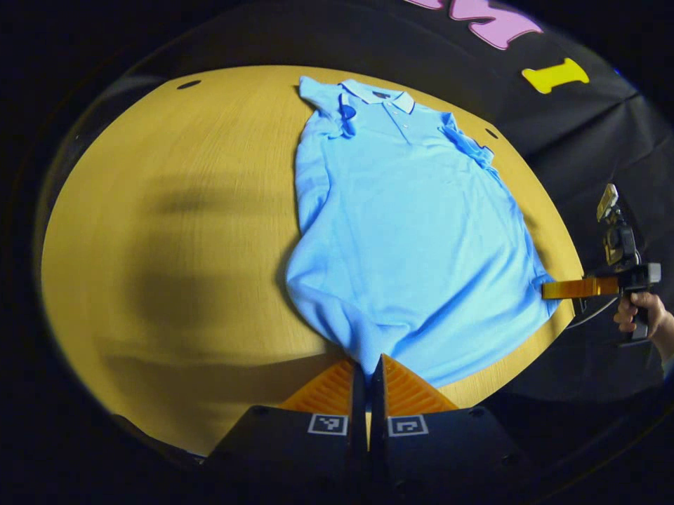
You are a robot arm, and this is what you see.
I need to know which of pixel (279,128) and pixel (353,320) is farther from the camera. Answer: Pixel (279,128).
Could you tell me how far apart pixel (453,150) and pixel (353,320) really are? In cm, please. Answer: 35.4 cm.
Determine whether pixel (238,221) or pixel (339,304) is closer to the camera. Answer: Pixel (339,304).
So which is further, pixel (453,150) or pixel (440,319)? Answer: Pixel (453,150).
What is the distance between the camera and pixel (474,388)? In cm, please. Answer: 15.3 cm.
Measure how far pixel (238,221) and pixel (440,319) are from each other. In cm, please. Answer: 19.0 cm.
how far apart pixel (474,388) and pixel (339,304)
In cm, please. Answer: 17.6 cm.
